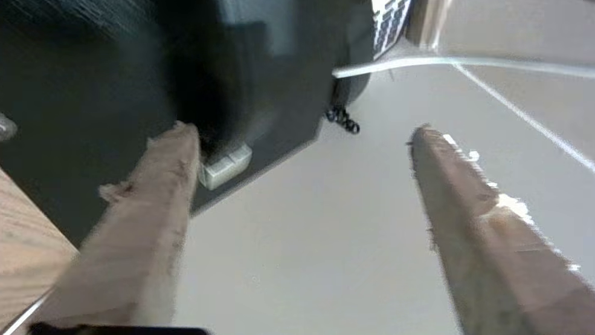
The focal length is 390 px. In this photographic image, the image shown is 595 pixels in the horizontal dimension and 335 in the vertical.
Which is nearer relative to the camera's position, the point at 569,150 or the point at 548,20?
the point at 548,20

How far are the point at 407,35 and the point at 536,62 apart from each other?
0.612 feet

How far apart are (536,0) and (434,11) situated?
0.451 ft

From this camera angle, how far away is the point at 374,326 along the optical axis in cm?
44.4

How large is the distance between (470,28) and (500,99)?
109 millimetres

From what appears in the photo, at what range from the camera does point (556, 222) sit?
1.473 feet

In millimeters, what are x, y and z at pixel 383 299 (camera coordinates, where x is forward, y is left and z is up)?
(452, -97, -152)

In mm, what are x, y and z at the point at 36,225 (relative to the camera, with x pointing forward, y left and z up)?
(379, 268, -59)

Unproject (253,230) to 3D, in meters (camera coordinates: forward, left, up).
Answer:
(0.505, 0.059, -0.083)

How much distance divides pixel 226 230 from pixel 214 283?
0.069 m

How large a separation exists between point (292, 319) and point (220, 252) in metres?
0.125

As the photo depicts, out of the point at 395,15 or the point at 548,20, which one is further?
the point at 395,15

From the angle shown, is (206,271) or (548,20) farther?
(206,271)

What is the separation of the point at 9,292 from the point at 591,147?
677mm

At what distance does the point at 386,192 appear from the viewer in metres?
0.492

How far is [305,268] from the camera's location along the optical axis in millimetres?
478

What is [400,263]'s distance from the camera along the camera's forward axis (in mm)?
462

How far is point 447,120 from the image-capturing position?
510 mm

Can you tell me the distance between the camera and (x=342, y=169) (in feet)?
1.682

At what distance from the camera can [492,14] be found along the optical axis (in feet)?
1.337

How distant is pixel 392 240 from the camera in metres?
0.472
